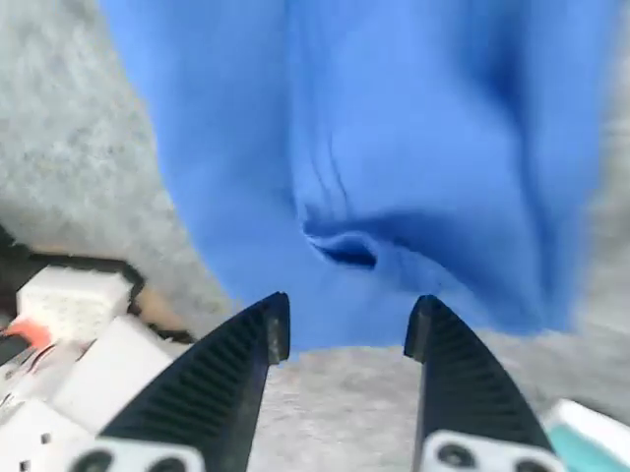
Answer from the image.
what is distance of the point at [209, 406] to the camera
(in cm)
9

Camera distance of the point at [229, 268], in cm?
20

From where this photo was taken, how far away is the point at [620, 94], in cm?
12

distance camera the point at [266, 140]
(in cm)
16

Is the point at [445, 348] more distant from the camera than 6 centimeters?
yep

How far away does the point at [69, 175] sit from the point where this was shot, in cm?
19

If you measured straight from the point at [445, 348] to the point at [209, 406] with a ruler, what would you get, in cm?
6

